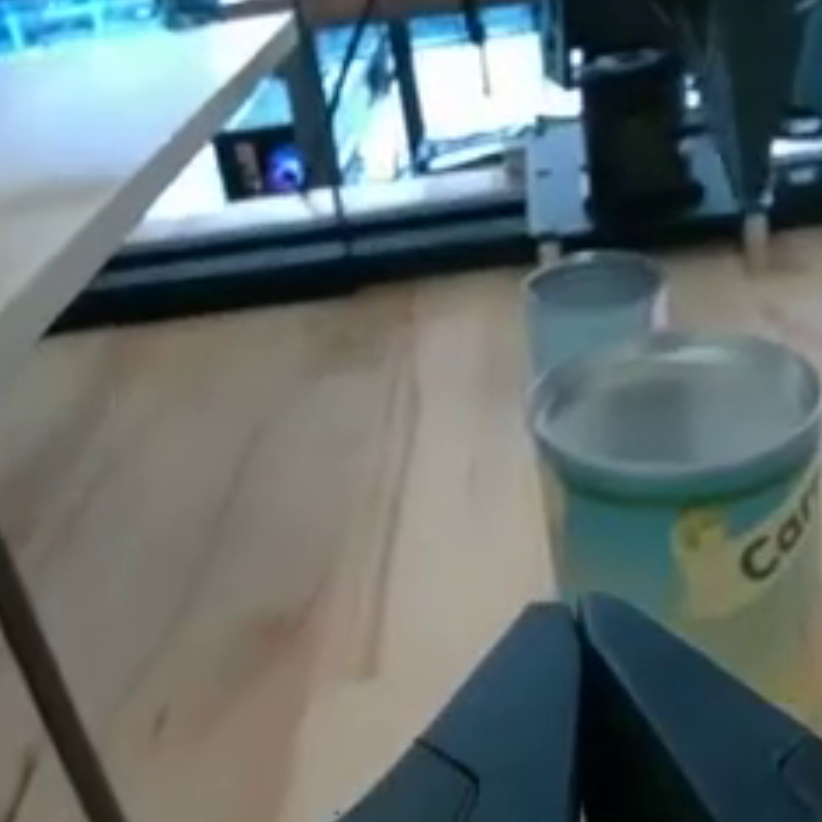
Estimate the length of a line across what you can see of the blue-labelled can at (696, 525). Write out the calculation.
Physical size ≈ 6.3 cm
Endpoints: (551, 522), (821, 528)
Apparent size = √((821 - 551)² + (528 - 522)²) = 270 px
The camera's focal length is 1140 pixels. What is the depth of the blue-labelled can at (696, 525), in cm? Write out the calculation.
Depth = focal length · physical size / apparent size = 1140 · 6.3 / 270 = 26.6 cm
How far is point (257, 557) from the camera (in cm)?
40.5
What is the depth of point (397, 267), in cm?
61.2
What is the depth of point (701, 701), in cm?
8.1
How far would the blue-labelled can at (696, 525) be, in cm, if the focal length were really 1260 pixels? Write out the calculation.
Depth = focal length · physical size / apparent size = 1260 · 6.3 / 270 = 29.4 cm
